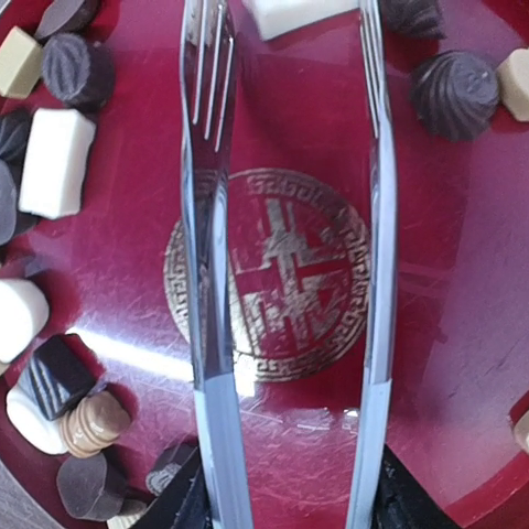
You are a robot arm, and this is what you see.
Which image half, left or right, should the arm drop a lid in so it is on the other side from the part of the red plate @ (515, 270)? left
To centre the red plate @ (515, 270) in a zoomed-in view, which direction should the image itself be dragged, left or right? left
